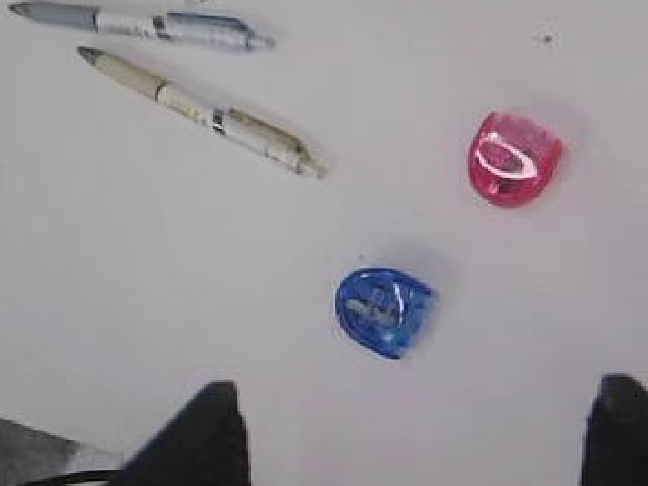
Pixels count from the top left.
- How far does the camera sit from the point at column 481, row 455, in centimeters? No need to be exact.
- 40 cm.
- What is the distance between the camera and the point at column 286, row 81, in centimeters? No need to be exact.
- 44 cm.
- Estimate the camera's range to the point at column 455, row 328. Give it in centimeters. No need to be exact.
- 40 cm.
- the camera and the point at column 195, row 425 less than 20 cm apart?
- Yes.
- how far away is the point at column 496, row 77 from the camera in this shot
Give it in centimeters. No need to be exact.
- 41 cm.
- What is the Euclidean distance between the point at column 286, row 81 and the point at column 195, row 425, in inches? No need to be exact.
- 14 in.
